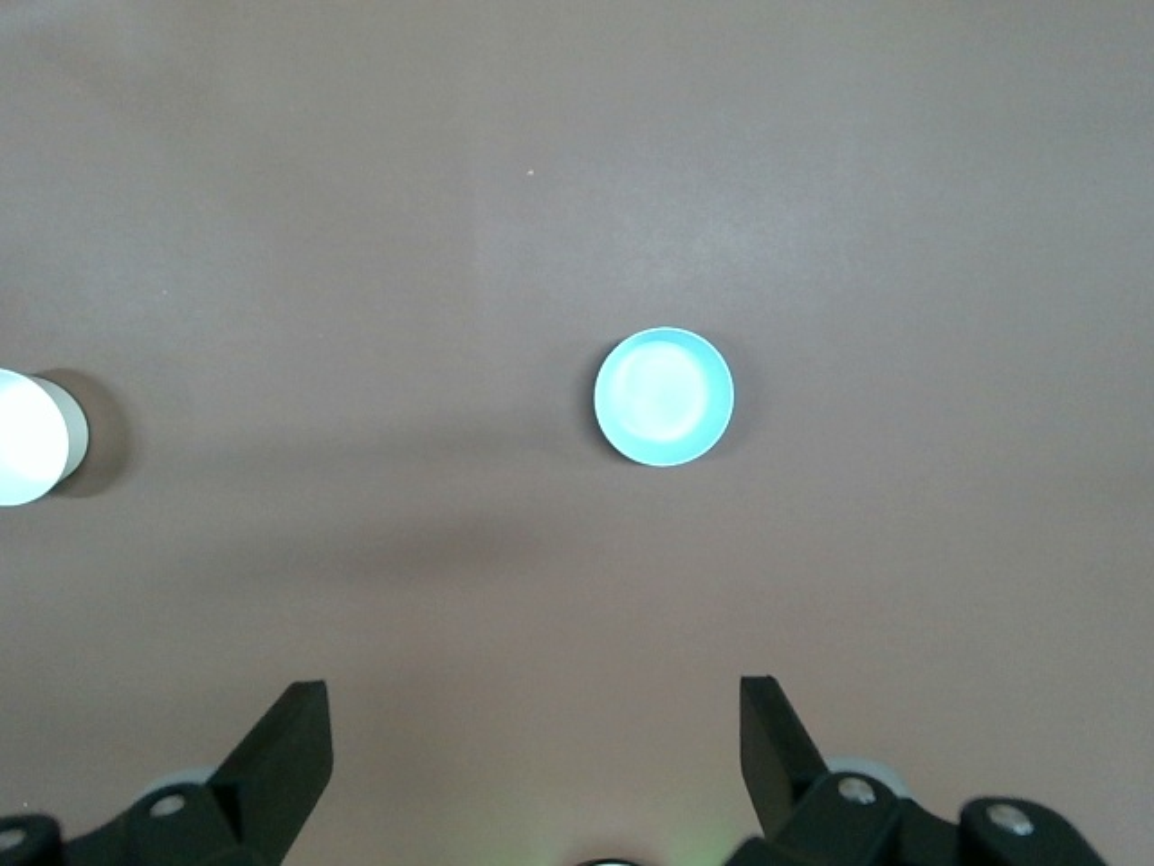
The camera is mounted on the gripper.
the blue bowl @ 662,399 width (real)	123 millimeters.
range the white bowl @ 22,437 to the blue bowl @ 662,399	572 millimeters.
